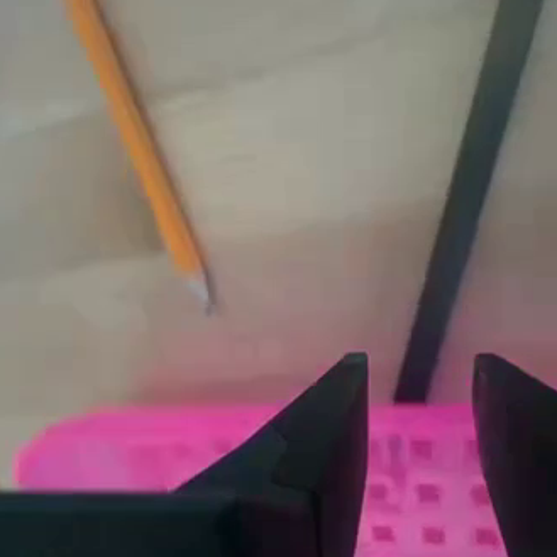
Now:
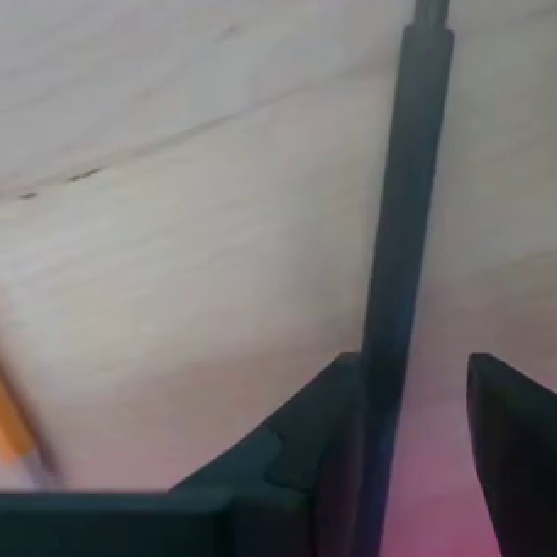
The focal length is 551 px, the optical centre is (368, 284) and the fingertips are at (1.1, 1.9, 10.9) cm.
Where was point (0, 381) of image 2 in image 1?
[181, 217]
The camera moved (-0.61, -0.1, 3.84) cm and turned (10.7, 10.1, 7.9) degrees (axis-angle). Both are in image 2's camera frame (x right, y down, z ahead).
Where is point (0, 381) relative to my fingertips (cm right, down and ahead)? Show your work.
Same point in image 1: (181, 217)
Lens distortion: small
With the camera's turn undone = (181, 217) rotated by (-10.7, -10.1, -7.9) degrees = (64, 355)
Disparity in x = 64 − 0 = 64 px
Pixels from centre = 64 − 368 = -304 px
Depth = (focal length × move right − pixels from centre × move ahead) / disparity = (551 × (-0.61) − (-304) × 3.84) / 64 = (-336.11 − (-1167.36)) / 64 = 831.25 / 64 = 13.0 cm
Right of the camera = (x − centre x) × depth / focal length = (0 − 368) × 13.0 / 551 = -8.7 cm
Down from the camera = (y − centre y) × depth / focal length = (381 − 284) × 13.0 / 551 = 2.3 cm
Offset = (right, down, depth) − fingertips = (-8.7, 2.3, 13.0) − (1.1, 1.9, 10.9) = (-9.8, 0.4, 2.1) cm
If I closed now, would that point be between the fingertips? no
